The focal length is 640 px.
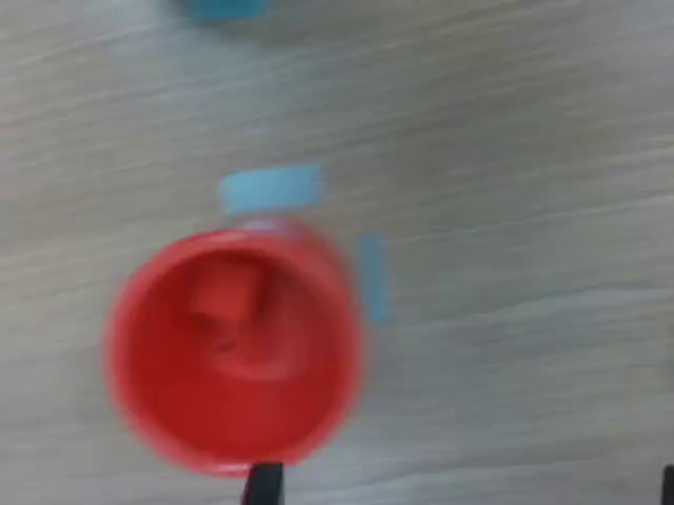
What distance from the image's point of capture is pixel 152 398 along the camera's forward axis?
24.8 cm

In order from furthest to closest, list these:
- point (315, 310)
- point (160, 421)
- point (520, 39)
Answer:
point (315, 310)
point (520, 39)
point (160, 421)

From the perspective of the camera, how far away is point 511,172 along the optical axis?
0.283 m

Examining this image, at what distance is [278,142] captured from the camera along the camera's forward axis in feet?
0.943

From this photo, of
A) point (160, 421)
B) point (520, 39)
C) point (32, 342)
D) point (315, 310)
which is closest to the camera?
point (160, 421)

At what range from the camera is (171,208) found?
29.9 cm

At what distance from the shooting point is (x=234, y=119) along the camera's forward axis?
0.286 metres

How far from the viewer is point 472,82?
27.5cm

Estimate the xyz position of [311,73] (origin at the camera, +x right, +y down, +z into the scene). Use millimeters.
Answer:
(-11, -79, 279)

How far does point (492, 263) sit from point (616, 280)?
2.18 inches

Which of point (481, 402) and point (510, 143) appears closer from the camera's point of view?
point (510, 143)

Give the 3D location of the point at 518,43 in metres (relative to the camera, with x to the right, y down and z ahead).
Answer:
(0.076, -0.088, 0.270)

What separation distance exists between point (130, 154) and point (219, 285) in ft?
0.250

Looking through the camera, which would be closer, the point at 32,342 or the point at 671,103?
the point at 671,103

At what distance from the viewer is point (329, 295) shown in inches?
8.88

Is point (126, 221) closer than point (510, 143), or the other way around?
point (510, 143)

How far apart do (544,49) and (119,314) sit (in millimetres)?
199

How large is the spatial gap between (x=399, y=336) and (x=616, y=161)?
0.404 ft

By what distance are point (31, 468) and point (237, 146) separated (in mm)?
204

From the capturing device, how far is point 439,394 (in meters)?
0.313

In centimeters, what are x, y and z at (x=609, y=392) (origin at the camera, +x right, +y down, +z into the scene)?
(12.9, 6.5, 30.7)

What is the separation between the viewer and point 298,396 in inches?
11.32

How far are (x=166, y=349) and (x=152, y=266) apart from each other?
0.053 meters
